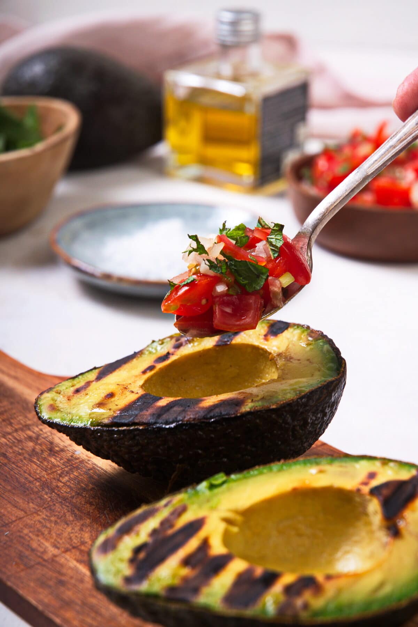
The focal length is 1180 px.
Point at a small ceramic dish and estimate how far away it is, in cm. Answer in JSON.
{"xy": [137, 243], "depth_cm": 65.9}
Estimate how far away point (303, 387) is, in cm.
44.0
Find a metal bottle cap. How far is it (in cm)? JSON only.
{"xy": [237, 27], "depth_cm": 72.8}
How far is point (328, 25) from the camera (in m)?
1.02
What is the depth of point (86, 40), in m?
0.89
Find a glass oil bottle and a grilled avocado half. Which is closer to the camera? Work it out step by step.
Glass oil bottle: pixel (234, 112), depth ≈ 73.0 cm
Grilled avocado half: pixel (203, 401), depth ≈ 44.1 cm
Depths: 44.1 < 73.0
Closer: grilled avocado half
